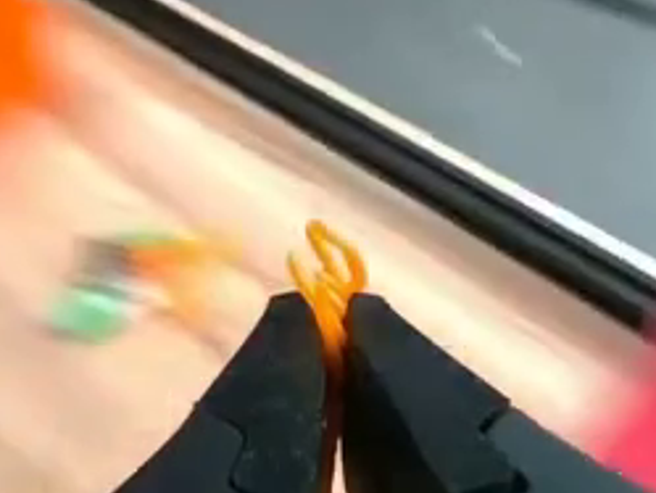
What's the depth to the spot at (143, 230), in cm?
47.1
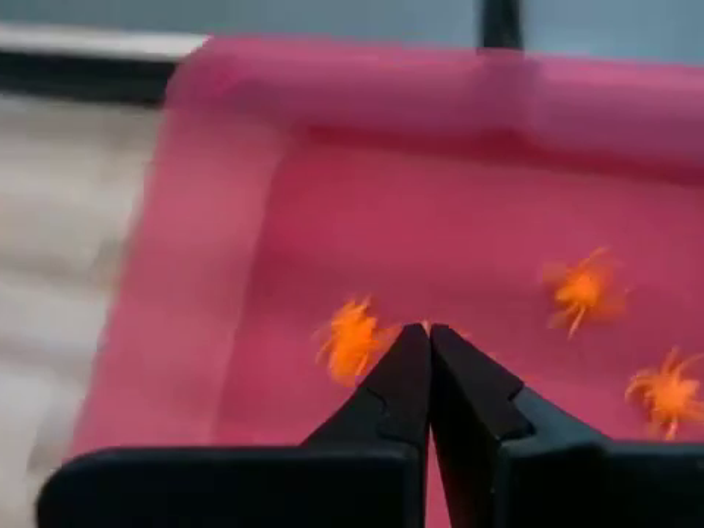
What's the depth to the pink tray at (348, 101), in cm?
18.2
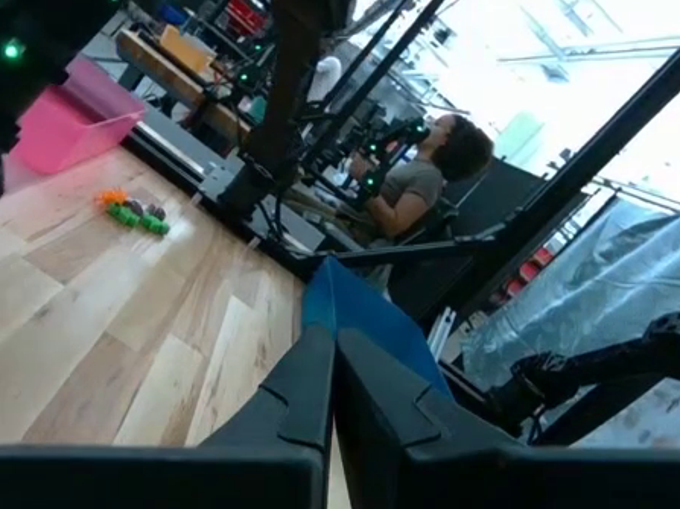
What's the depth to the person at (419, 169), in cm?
202.8
